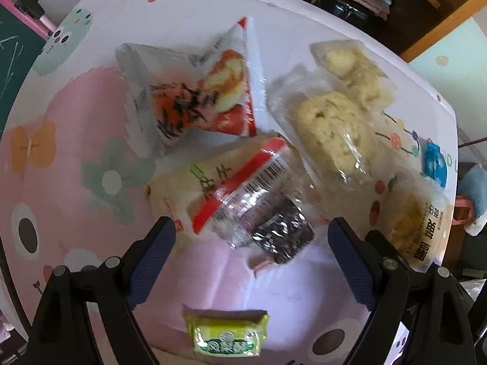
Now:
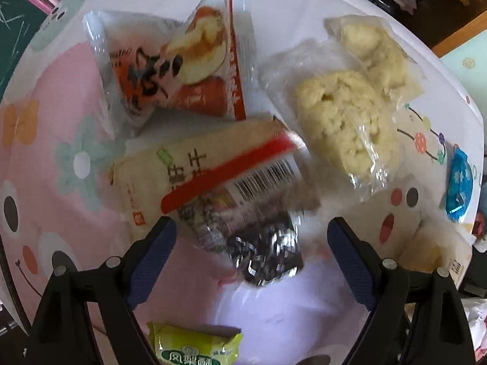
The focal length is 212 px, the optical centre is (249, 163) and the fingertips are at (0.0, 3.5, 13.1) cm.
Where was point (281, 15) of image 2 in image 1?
[277, 45]
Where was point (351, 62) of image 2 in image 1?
[335, 84]
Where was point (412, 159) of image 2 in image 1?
[390, 155]
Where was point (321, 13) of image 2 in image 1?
[307, 40]
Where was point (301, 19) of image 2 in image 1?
[292, 47]
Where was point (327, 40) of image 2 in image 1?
[315, 65]
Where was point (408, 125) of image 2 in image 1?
[384, 128]
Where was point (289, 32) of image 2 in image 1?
[284, 60]
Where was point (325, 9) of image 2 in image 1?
[311, 35]
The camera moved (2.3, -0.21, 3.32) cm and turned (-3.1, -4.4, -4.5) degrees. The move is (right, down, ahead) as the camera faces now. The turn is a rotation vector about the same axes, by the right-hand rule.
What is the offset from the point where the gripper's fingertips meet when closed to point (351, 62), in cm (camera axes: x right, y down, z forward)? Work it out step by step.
In image 1: (335, 84)
Lens distortion: too large to triangulate
Estimated depth ≈ 13.8 cm
Right of the camera ≈ 8.0 cm
Down from the camera ≈ -7.9 cm
From the fingertips = (right, down, depth) - fingertips = (8.0, -7.9, 13.8) - (0.0, 3.5, 13.1) = (8.0, -11.4, 0.7) cm
If I closed now, would that point be between the fingertips? no
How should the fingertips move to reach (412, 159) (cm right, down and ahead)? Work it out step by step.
In image 1: (390, 155)
Lens distortion: too large to triangulate
Estimated depth ≈ 13.8 cm
Right of the camera ≈ 13.7 cm
Down from the camera ≈ -0.3 cm
From the fingertips = (right, down, depth) - fingertips = (13.7, -0.3, 13.8) - (0.0, 3.5, 13.1) = (13.7, -3.8, 0.7) cm
If I closed now, would that point be between the fingertips? no
